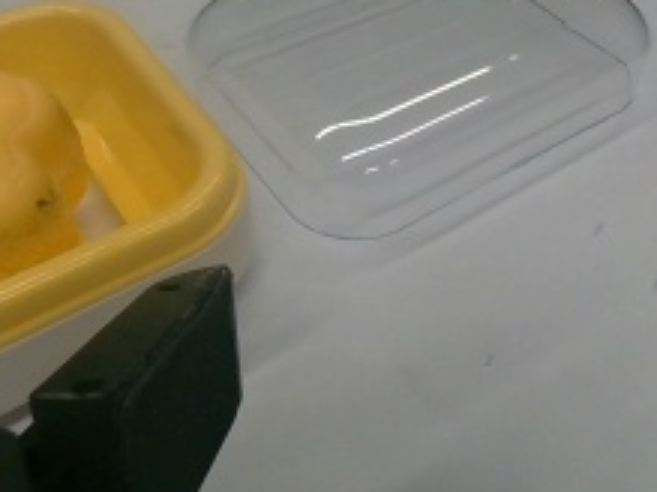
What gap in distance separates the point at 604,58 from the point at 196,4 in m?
0.15

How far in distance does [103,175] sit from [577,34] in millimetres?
167

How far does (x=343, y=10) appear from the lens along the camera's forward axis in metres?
0.24

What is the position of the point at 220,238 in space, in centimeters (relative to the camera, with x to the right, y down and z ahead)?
(-2.2, -0.1, 13.9)

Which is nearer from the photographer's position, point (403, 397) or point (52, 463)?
point (52, 463)

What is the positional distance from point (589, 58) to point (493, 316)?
11.7cm

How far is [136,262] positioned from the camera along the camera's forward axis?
13.1 cm

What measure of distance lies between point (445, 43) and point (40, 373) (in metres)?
0.17

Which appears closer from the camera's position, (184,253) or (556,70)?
(184,253)

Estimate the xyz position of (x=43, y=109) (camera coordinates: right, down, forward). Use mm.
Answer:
(-59, -28, 146)

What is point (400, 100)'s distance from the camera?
209mm

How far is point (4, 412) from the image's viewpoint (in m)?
0.12

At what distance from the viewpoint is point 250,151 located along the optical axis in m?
0.20

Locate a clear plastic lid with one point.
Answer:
[421,76]

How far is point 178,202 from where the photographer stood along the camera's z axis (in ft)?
0.44

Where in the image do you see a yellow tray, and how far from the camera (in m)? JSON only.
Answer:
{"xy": [142, 121], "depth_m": 0.171}

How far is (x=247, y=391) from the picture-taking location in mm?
147

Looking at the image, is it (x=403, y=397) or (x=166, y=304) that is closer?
(x=166, y=304)

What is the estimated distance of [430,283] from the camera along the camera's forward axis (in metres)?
0.16
